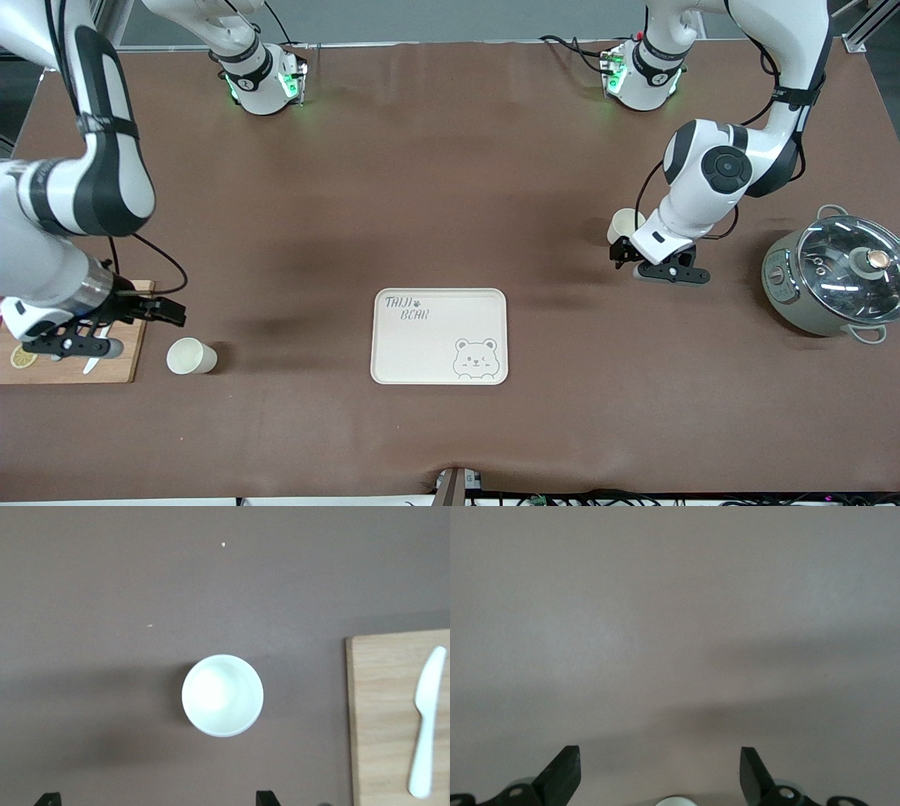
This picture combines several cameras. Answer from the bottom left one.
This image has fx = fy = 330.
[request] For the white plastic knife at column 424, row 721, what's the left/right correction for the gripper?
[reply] 290 millimeters right
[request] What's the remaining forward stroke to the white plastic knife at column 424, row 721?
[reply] 202 millimeters
